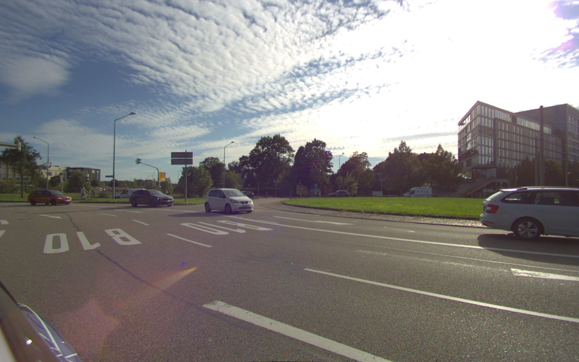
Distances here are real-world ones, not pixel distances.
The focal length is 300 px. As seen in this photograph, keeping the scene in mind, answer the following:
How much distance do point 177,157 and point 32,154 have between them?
139 feet

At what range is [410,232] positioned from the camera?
9774mm

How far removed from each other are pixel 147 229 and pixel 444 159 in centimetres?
7007

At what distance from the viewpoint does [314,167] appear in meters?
78.6

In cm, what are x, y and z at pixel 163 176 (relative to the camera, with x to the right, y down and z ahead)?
(-2107, -64, 5209)

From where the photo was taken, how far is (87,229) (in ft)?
38.0

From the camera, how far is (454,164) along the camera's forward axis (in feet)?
220

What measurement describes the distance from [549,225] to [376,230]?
4.62m

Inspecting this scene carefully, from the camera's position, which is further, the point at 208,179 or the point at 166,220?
the point at 208,179

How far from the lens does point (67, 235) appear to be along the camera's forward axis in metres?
9.97

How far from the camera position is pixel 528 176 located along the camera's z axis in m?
74.9

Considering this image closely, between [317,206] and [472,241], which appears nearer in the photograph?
[472,241]

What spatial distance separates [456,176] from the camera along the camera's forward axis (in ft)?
219

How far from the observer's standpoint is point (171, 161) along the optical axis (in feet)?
94.7

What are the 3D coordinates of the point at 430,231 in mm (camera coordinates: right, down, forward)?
(4820, 1672, 9999)

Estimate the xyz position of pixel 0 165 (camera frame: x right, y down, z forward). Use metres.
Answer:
(-49.52, -2.40, 52.31)

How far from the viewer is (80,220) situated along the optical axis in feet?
49.4

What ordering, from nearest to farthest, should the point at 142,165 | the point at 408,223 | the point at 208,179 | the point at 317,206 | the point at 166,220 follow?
the point at 408,223 < the point at 166,220 < the point at 317,206 < the point at 142,165 < the point at 208,179

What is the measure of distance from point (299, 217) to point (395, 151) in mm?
60698

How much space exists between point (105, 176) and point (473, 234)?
38153mm

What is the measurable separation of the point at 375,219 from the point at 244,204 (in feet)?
26.0

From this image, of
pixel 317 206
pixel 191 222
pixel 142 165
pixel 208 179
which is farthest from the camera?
pixel 208 179

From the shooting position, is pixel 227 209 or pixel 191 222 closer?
pixel 191 222
